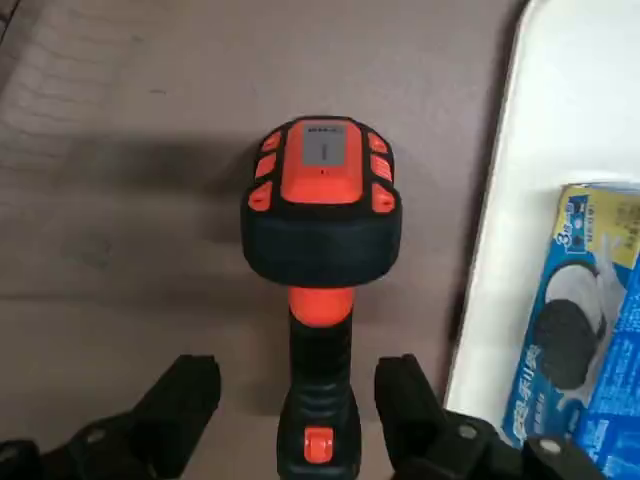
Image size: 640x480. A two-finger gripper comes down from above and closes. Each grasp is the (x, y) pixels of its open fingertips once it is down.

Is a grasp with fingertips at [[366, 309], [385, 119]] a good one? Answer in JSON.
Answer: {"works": true}

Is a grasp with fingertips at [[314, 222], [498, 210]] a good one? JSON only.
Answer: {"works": false, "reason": "finger_hits_object"}

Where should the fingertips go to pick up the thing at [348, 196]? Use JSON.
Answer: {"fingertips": [[225, 196], [417, 225]]}

